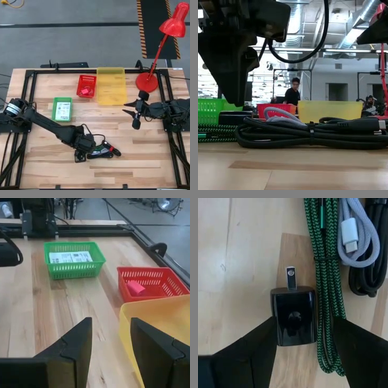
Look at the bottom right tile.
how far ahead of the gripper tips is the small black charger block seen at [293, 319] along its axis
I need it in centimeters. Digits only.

0.8

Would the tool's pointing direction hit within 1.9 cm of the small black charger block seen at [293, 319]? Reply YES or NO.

YES

